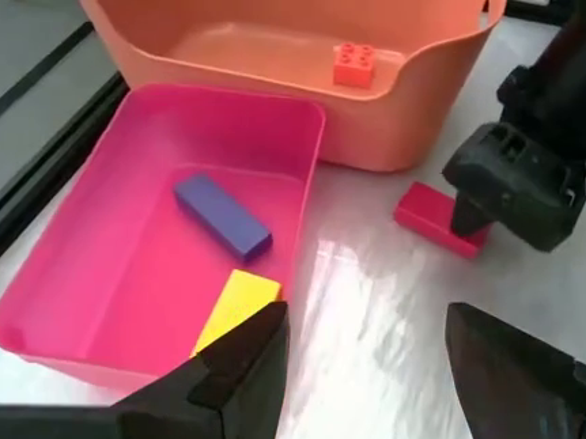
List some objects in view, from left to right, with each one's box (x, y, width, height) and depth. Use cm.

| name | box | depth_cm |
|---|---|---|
| orange plastic bin | [82, 0, 424, 171] | 22.8 |
| blue block | [173, 174, 99, 88] | 28.1 |
| yellow block | [192, 269, 88, 87] | 23.4 |
| red block | [333, 43, 42, 45] | 37.3 |

